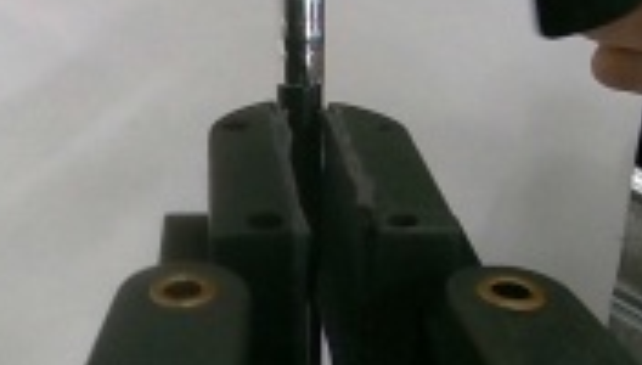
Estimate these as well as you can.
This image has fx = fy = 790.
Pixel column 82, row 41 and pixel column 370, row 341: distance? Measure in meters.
0.272
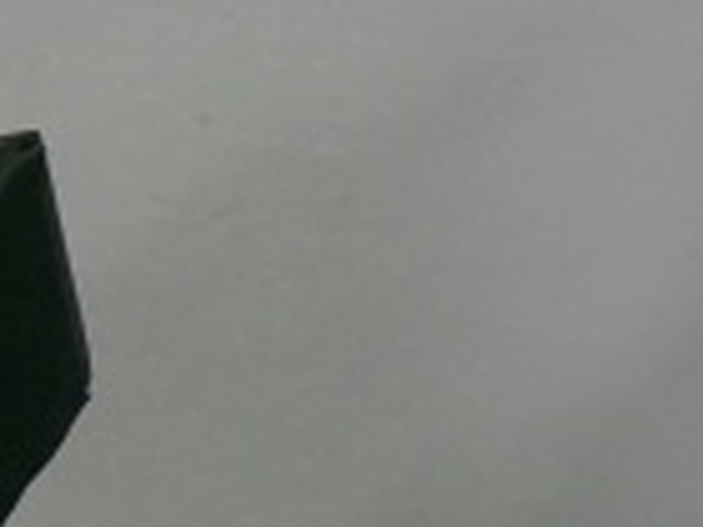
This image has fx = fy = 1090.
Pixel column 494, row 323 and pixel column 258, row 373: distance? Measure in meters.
0.038
